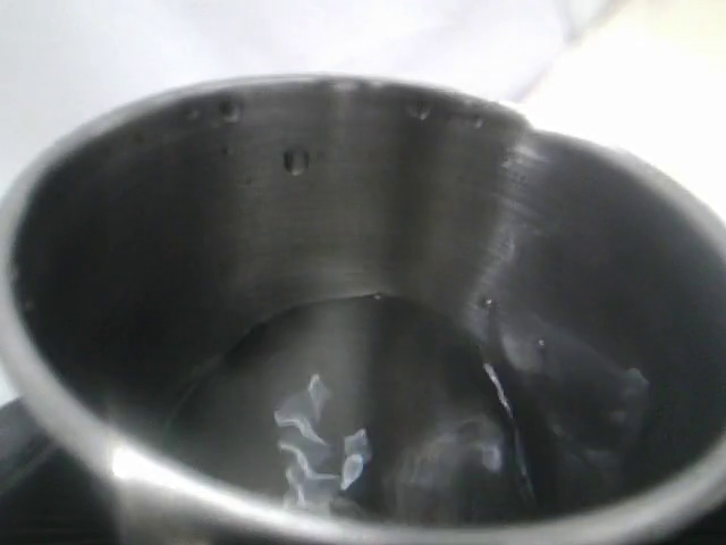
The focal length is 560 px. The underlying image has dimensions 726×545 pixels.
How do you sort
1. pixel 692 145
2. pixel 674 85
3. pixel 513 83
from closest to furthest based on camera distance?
pixel 692 145
pixel 674 85
pixel 513 83

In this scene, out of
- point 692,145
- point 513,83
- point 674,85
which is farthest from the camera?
point 513,83

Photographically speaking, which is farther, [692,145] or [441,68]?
[441,68]

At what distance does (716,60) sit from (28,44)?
1.830 ft

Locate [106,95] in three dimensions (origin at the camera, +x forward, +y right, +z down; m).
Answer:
(0.347, -0.157, -0.093)

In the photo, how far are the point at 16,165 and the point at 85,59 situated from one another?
74mm

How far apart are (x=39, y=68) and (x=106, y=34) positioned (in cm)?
4.5

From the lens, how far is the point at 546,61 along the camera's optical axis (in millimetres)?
658

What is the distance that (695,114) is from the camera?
47.5cm

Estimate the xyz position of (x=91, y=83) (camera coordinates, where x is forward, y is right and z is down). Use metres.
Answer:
(0.340, -0.163, -0.099)

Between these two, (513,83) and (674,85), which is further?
(513,83)

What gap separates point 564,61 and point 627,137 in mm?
197

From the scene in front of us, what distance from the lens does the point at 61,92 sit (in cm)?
33.1

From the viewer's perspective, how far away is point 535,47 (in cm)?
64.2

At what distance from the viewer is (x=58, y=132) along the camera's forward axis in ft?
1.09

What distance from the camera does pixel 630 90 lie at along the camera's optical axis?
0.54m

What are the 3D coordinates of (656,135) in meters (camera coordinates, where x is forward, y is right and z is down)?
(0.475, 0.249, -0.094)

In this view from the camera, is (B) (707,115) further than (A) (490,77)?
No

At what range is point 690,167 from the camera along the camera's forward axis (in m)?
0.43

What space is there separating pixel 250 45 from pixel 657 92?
37.3 cm

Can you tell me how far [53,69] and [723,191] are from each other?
443mm

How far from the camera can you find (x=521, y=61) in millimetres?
627

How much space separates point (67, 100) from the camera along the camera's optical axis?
1.093ft
